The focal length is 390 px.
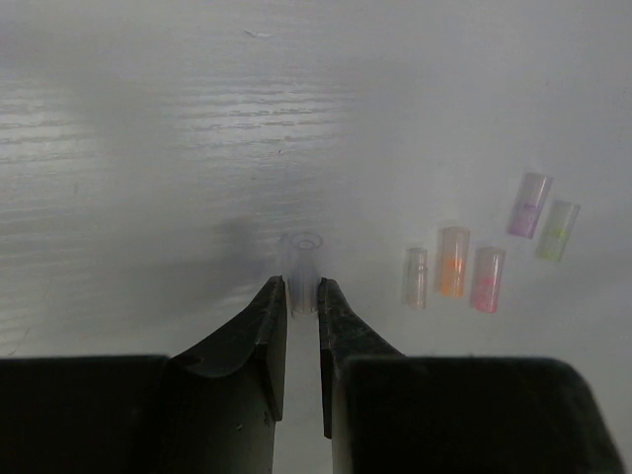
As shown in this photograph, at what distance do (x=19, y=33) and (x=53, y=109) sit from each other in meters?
0.023

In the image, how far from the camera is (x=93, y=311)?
5.84 inches

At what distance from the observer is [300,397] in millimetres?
201

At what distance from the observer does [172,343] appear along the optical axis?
16.5 cm

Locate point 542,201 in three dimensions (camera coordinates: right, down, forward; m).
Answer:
(0.140, -0.025, 0.240)

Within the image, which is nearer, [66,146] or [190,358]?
[190,358]

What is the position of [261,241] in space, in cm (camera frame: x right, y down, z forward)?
(-2.5, -0.1, 17.0)

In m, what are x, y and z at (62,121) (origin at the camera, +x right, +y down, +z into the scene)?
(-0.086, -0.041, 0.129)

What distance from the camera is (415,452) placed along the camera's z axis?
0.029 meters

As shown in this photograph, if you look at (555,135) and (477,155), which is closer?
(477,155)

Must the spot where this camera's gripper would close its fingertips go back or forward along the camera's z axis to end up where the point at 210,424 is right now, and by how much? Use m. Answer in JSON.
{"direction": "back", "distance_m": 0.094}

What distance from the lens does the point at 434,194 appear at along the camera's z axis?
20.3 cm

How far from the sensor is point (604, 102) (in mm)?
240

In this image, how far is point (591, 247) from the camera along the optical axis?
27.3cm

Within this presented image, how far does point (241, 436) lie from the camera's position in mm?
66

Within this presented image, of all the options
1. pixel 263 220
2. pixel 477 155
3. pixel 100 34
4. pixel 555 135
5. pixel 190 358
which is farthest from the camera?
pixel 555 135

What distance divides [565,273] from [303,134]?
218mm

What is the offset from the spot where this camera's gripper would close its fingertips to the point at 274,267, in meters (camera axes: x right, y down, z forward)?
(-0.014, -0.005, 0.026)

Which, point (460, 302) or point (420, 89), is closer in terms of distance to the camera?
point (420, 89)

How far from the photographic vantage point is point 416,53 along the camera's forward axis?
178mm

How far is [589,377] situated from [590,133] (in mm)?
205

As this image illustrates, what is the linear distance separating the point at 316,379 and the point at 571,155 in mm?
207

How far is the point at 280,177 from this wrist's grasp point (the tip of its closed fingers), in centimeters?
4.8

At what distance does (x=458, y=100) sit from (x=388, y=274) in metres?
0.095

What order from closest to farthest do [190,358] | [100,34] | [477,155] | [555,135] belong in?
[190,358]
[100,34]
[477,155]
[555,135]

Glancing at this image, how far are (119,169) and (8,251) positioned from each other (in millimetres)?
46

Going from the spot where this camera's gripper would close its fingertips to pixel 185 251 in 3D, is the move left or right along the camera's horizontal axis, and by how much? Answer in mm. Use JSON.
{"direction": "left", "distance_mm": 49}
